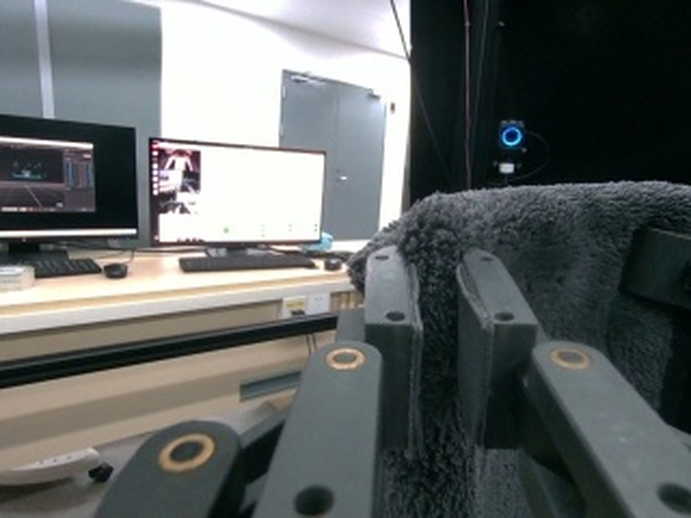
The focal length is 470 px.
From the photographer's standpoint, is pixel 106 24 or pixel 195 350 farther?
pixel 106 24

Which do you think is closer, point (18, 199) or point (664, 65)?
point (664, 65)

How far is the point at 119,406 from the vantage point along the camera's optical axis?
1308mm

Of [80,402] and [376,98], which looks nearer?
[80,402]

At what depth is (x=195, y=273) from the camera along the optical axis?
148.4 centimetres

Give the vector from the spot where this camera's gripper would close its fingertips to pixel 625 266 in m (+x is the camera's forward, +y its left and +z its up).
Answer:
(0.045, -0.080, 0.005)

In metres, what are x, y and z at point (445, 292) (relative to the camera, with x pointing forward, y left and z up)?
(0.092, -0.020, -0.007)

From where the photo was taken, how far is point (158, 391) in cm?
135.5

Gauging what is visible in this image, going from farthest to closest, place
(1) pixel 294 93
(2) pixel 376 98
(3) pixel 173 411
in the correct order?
(2) pixel 376 98 → (1) pixel 294 93 → (3) pixel 173 411

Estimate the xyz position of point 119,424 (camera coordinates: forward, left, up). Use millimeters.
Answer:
(1316, 608, -448)

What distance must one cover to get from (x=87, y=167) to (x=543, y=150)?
1.37 metres

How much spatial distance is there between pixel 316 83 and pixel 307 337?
3918 mm

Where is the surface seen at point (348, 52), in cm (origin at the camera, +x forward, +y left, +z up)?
(498.7, -4.3, 219.3)

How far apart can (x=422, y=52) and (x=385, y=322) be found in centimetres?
133.7

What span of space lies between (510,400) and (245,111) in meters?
4.69

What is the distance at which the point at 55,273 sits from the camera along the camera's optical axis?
1344mm

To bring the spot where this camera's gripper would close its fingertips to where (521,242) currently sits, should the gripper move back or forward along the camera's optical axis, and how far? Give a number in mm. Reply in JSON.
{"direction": "forward", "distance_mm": 19}

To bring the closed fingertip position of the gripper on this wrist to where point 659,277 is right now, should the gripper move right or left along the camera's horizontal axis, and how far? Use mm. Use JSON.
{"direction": "right", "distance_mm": 88}

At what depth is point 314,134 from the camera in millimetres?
5011

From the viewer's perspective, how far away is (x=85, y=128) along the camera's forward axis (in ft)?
4.84

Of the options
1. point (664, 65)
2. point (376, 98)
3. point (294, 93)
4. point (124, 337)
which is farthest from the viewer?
point (376, 98)

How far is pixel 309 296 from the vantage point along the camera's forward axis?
150.5 cm

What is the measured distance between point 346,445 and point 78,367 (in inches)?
40.10

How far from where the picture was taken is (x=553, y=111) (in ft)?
4.18

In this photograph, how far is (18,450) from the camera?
3.940 feet

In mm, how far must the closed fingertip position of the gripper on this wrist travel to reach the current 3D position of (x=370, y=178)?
5503

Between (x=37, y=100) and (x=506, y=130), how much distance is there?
149.2cm
